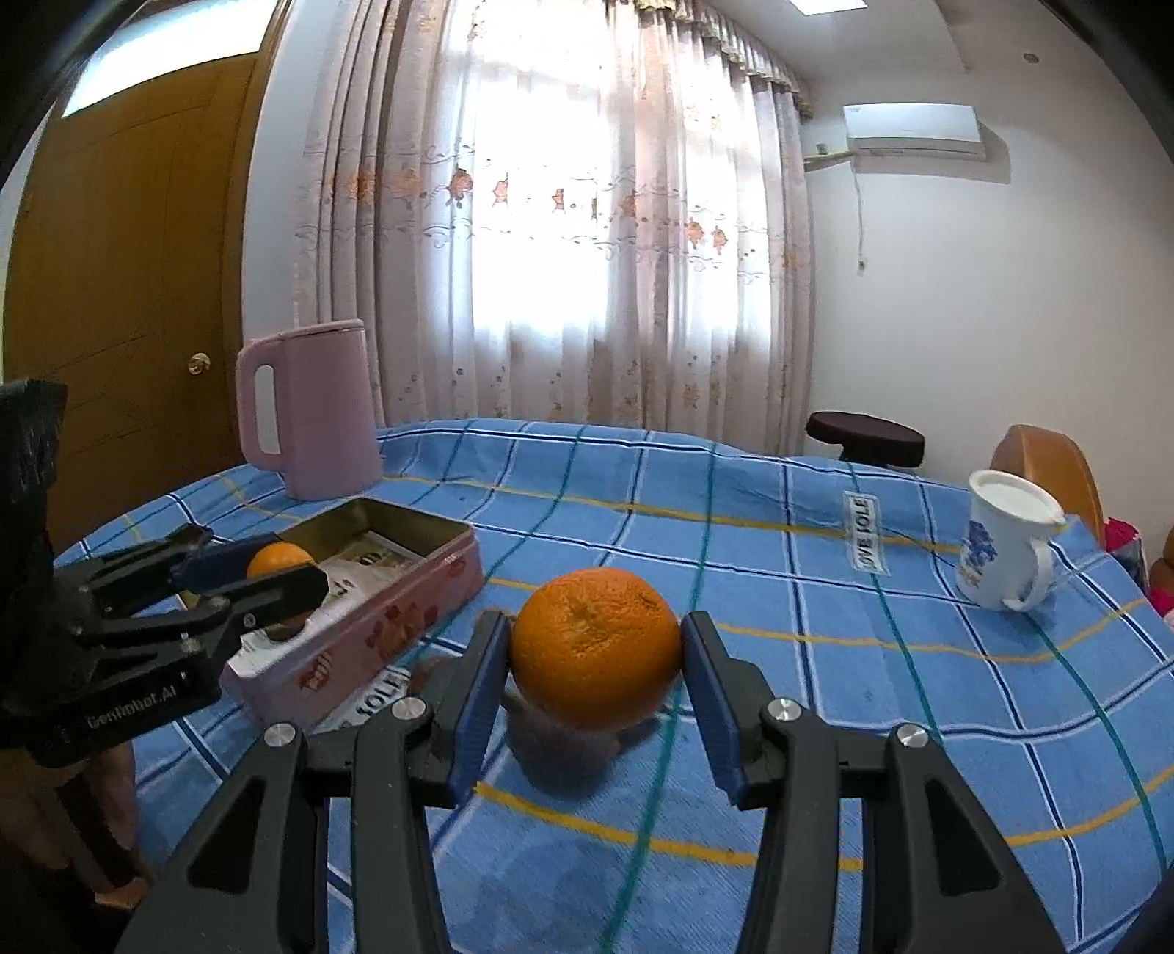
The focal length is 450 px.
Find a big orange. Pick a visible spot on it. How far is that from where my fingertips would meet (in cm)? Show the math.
Where the fingertips would meet: pixel (595, 629), depth ≈ 12.9 cm
Big orange: pixel (596, 637), depth ≈ 10.5 cm
Forward = object depth - fingertip depth = 10.5 - 12.9 = -2.4 cm
Right of the fingertips ≈ 0.0 cm
Down from the fingertips ≈ -0.5 cm
Straight-line distance = sqrt(forward^2 + right^2 + down^2) = sqrt((-2.4)^2 + 0.0^2 + (-0.5)^2) = 2.5 cm
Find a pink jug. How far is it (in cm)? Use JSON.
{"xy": [328, 452], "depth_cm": 47.6}
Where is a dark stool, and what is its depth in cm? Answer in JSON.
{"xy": [874, 442], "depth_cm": 167.1}
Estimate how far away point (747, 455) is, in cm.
44.8
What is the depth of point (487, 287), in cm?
114.8
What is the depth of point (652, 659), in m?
0.105
